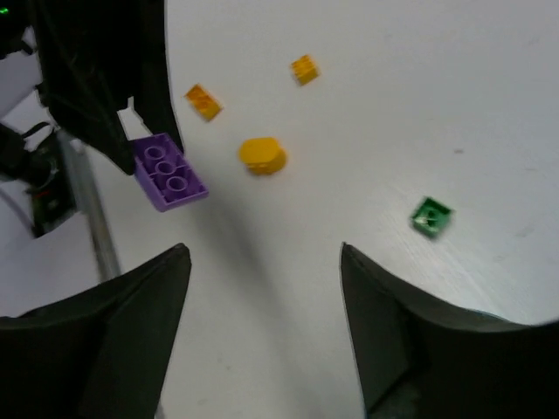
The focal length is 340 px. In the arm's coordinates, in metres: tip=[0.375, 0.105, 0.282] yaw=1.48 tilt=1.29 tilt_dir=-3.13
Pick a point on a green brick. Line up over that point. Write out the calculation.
Green brick: at (431, 216)
Where the gripper would land: (360, 314)
Gap right in the image ≈ 0.090 m
Gap up in the image ≈ 0.098 m
Image right, in the arm's axes = (cos(yaw), sin(yaw)) = (cos(1.48), sin(1.48)) = (0.091, 0.996)
Image up, in the arm's axes = (-sin(yaw), cos(yaw)) = (-0.996, 0.091)
Move = gap right · image right + gap up · image up = 0.090 · (0.091, 0.996) + 0.098 · (-0.996, 0.091) = (-0.089, 0.099) m
Target = tip + move = (0.375, 0.105) + (-0.089, 0.099) = (0.286, 0.204) m
Distance to move = √((-0.089)² + 0.099²) = 0.133 m
Lined up already (within 0.02 m)? 0.133 ≥ 0.02, so no
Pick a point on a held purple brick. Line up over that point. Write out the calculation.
Held purple brick: at (169, 173)
Where the gripper would land: (360, 314)
Gap right in the image ≈ -0.095 m
Gap up in the image ≈ 0.080 m
Image right, in the arm's axes = (cos(yaw), sin(yaw)) = (cos(1.48), sin(1.48)) = (0.091, 0.996)
Image up, in the arm's axes = (-sin(yaw), cos(yaw)) = (-0.996, 0.091)
Move = gap right · image right + gap up · image up = -0.095 · (0.091, 0.996) + 0.080 · (-0.996, 0.091) = (-0.088, -0.087) m
Target = tip + move = (0.375, 0.105) + (-0.088, -0.087) = (0.287, 0.018) m
Distance to move = √((-0.088)² + (-0.087)²) = 0.124 m
Lined up already (within 0.02 m)? 0.124 ≥ 0.02, so no
